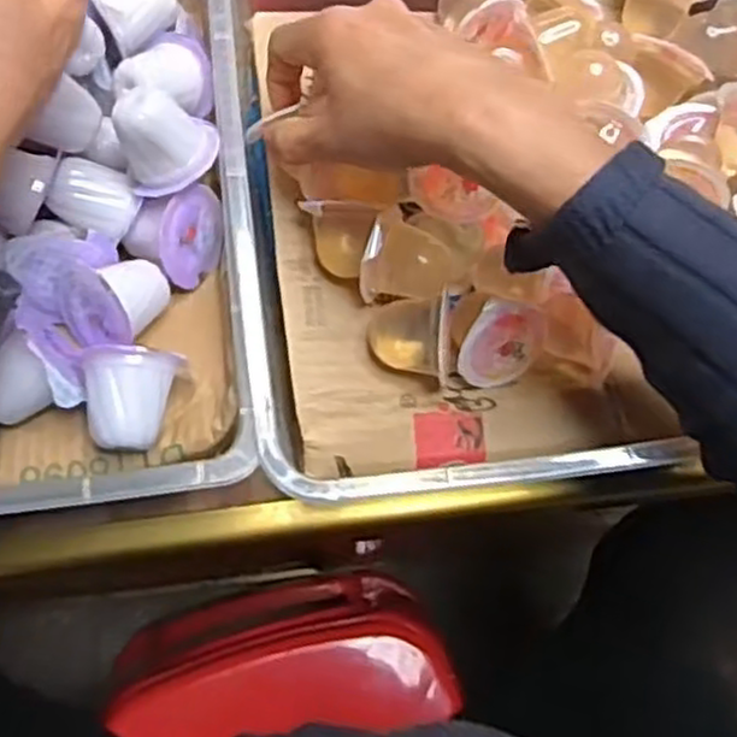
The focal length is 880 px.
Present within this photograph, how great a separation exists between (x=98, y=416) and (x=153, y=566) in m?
0.792

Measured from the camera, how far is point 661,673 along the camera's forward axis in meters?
0.712

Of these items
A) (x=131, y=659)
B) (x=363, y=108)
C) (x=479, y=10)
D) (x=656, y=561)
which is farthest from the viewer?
(x=131, y=659)

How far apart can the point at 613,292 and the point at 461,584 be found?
0.856 meters

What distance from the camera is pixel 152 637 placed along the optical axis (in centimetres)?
104.8

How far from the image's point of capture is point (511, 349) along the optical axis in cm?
42.9

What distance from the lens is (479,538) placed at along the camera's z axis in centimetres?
113.6

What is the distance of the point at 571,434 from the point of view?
0.440m

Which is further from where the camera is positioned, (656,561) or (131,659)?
(131,659)

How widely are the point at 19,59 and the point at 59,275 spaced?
0.404ft

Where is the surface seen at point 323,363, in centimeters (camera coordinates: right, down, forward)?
(-2.2, -0.5, 42.5)

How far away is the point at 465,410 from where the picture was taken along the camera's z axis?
0.432 m

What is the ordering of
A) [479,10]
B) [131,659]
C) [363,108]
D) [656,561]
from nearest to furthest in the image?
[363,108], [479,10], [656,561], [131,659]

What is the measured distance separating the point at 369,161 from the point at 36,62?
0.454ft

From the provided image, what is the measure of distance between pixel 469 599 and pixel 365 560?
136 mm

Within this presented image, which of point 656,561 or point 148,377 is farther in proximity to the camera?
point 656,561

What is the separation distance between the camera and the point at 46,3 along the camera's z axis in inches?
11.15

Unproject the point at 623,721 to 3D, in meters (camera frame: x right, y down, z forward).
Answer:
(0.202, 0.277, 0.748)

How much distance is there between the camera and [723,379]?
1.059ft

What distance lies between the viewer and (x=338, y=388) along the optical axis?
1.385 ft

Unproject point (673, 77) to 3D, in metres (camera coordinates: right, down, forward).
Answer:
(0.175, -0.169, 0.491)

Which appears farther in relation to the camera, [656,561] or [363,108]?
[656,561]

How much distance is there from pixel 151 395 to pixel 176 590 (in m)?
0.799
